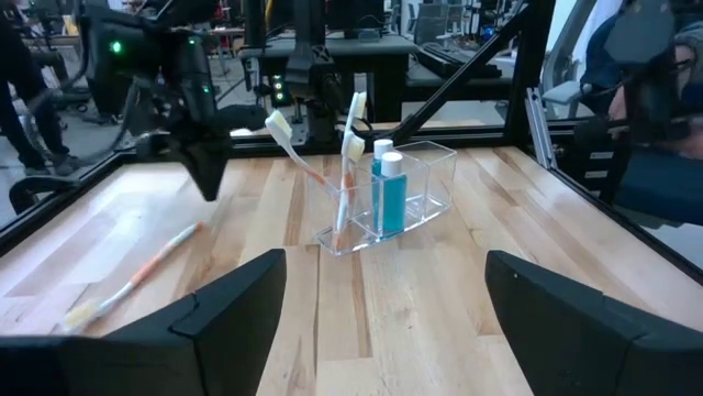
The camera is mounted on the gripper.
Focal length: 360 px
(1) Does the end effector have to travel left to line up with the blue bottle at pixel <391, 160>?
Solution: No.
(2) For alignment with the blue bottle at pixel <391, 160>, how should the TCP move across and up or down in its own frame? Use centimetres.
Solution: Right by 2.8 centimetres; down by 3.4 centimetres.
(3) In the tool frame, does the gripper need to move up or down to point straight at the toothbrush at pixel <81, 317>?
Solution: Down.
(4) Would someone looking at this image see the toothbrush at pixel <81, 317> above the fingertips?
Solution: No.
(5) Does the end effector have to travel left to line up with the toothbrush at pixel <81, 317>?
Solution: Yes.
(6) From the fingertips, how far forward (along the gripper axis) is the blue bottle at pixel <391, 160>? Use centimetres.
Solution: About 28.0 centimetres.
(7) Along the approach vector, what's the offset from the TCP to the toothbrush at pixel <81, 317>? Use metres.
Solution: About 0.161 metres.
